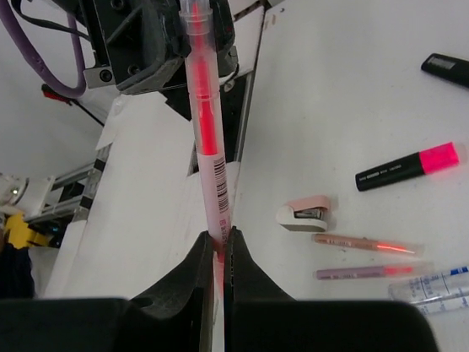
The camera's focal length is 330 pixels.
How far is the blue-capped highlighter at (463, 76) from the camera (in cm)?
35.5
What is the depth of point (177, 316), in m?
0.04
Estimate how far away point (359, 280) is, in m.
0.36
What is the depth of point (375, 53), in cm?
47.1
